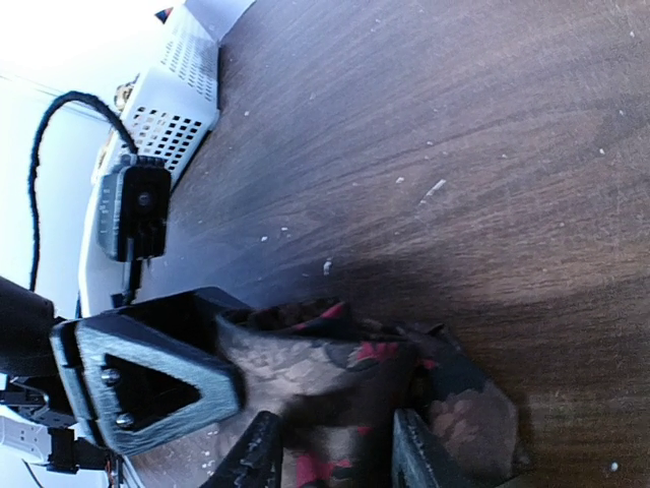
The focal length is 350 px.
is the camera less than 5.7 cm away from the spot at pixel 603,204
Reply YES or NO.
NO.
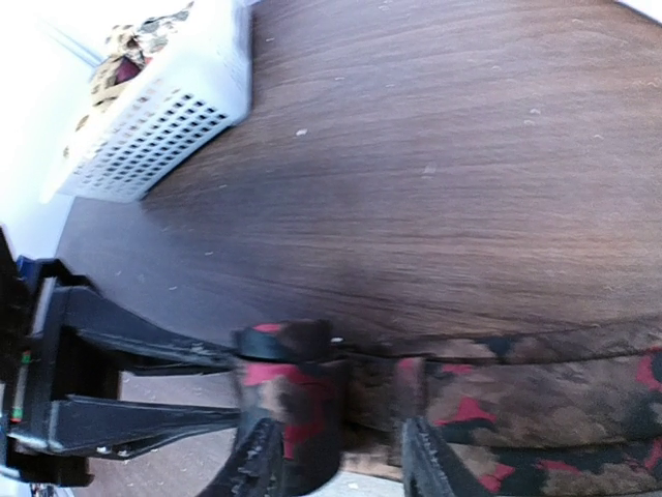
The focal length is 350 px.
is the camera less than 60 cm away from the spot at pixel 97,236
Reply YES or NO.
YES.
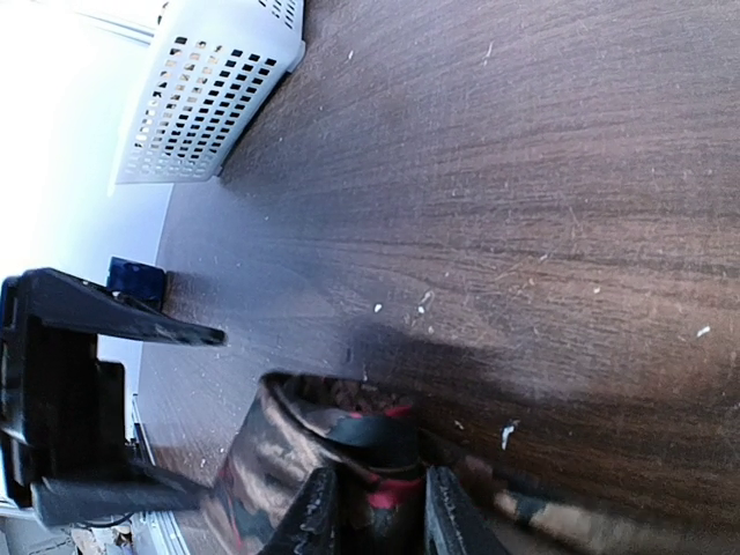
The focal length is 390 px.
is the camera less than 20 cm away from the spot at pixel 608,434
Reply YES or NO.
YES.
